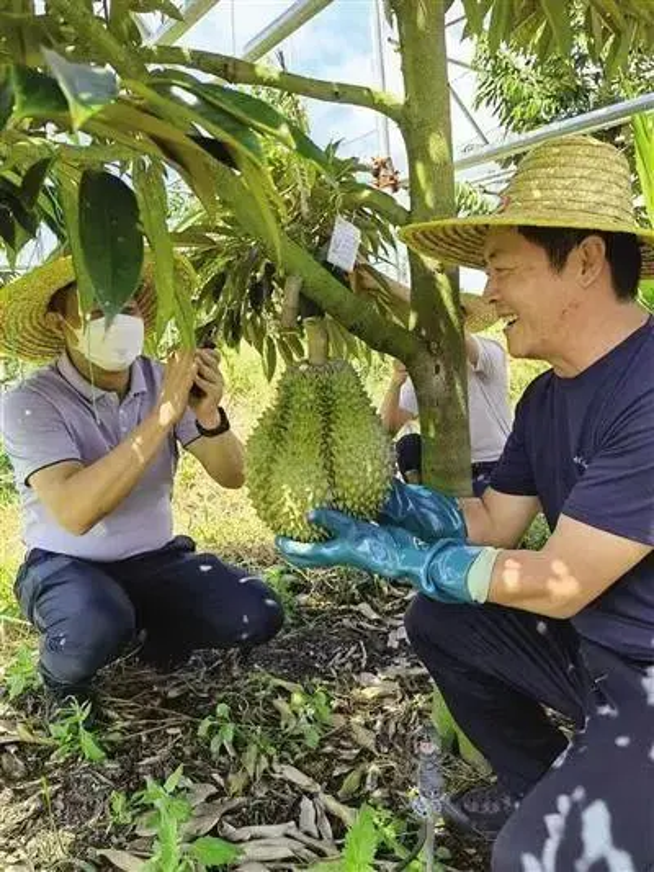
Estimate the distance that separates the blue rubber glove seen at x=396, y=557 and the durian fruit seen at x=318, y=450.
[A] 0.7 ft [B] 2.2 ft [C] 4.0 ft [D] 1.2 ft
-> A
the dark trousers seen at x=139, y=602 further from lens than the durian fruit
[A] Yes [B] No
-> A
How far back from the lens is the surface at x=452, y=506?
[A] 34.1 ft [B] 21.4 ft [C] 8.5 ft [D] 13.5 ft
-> C
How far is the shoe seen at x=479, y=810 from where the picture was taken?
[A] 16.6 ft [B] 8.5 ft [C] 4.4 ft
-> B
